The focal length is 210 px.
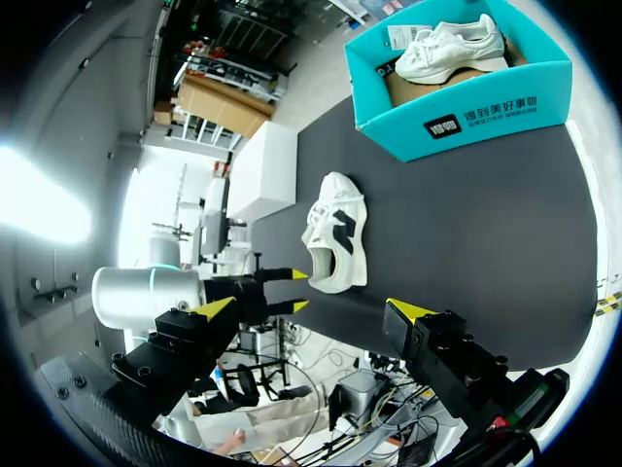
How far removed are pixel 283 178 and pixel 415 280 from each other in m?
0.522

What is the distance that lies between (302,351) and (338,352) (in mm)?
517

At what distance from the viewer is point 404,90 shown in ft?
1.231

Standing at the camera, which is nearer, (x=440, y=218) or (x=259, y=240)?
(x=440, y=218)

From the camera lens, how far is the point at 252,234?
990 millimetres

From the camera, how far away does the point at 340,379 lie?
98.1 cm

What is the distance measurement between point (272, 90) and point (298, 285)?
135.62 inches

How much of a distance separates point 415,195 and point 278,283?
56.7 cm

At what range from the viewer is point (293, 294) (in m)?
0.660

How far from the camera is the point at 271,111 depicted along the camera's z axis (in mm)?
3115

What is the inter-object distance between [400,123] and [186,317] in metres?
0.337

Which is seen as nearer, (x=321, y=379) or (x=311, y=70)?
(x=321, y=379)

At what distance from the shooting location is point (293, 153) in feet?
2.375

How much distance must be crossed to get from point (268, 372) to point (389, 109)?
2.791m

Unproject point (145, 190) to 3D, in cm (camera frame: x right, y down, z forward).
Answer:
(-380.8, -89.7, 348.0)

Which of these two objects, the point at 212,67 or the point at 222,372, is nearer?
the point at 222,372

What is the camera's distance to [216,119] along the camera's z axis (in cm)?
310.3

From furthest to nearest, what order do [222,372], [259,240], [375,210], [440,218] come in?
[222,372] > [259,240] > [375,210] > [440,218]

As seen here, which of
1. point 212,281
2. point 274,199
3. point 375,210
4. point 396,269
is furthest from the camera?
point 274,199

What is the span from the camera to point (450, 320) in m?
0.070

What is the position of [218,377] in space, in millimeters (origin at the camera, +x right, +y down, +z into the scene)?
(-916, 1439, 1457)

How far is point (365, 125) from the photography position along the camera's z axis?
283 mm

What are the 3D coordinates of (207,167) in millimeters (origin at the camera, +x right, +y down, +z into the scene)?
(-2593, -1524, 4454)
